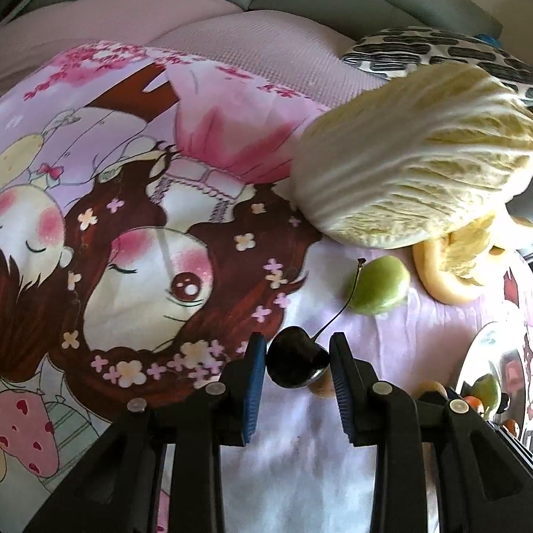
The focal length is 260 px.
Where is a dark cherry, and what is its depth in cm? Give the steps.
Pixel: (295, 362)
Edges: (274, 382), (312, 340)
Apparent span = √((312 − 274)² + (382 − 340)²) = 57 px
Physical span ≈ 2.6 cm
Distance from the camera = focal length × physical span / apparent span = 260 × 2.6 / 57 = 11.9 cm
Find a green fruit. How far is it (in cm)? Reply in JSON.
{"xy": [382, 287], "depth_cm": 17.3}
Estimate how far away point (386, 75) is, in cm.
35.2
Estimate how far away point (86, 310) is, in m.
0.116
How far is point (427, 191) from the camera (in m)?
0.116
